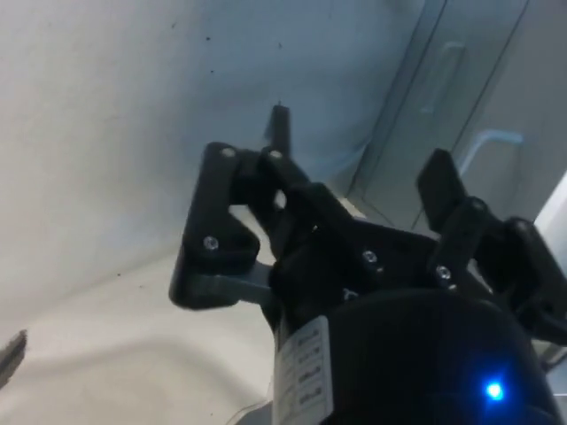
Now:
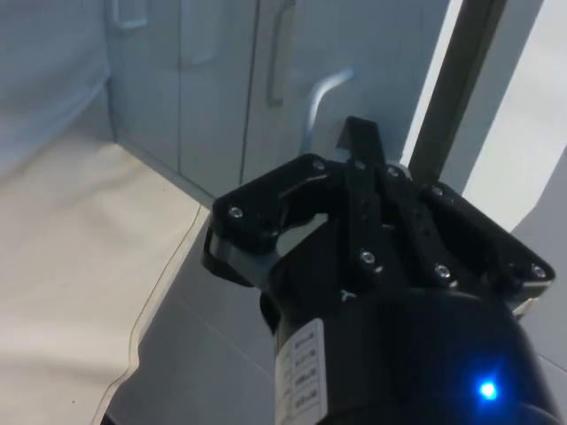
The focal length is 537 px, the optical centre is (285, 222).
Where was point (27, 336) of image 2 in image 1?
[217, 340]
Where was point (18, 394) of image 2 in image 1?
[185, 390]
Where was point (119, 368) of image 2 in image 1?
[257, 396]
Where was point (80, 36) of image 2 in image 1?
[367, 109]
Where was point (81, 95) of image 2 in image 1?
[346, 154]
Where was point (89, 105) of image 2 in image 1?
[346, 163]
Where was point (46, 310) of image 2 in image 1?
[239, 322]
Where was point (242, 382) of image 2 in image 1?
out of view
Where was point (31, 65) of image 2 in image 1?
[330, 122]
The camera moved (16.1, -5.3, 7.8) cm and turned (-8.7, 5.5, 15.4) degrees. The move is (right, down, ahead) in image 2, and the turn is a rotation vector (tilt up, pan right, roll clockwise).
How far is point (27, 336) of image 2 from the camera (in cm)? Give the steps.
Same point in image 1: (217, 340)
Lens distortion: small
Corrected for the turn = (217, 340) rotated by (8.7, -5.5, -15.4) degrees = (190, 279)
Disparity in x = 190 - 27 = 163 px
Pixels from centre = 190 - 285 = -95 px
Depth = (focal length * move right - pixels from centre * move ahead) / disparity = (537 * 16.1 - (-95) * 7.8) / 163 = (8645.7 - (-741)) / 163 = 9386.7 / 163 = 57.6 cm
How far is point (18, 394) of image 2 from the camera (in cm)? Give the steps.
Same point in image 1: (185, 390)
Lens distortion: small
Corrected for the turn = (185, 390) rotated by (8.7, -5.5, -15.4) degrees = (173, 334)
Disparity in x = 173 - 18 = 155 px
Pixels from centre = 173 - 285 = -112 px
Depth = (focal length * move right - pixels from centre * move ahead) / disparity = (537 * 16.1 - (-112) * 7.8) / 155 = (8645.7 - (-873.6)) / 155 = 9519.3 / 155 = 61.4 cm
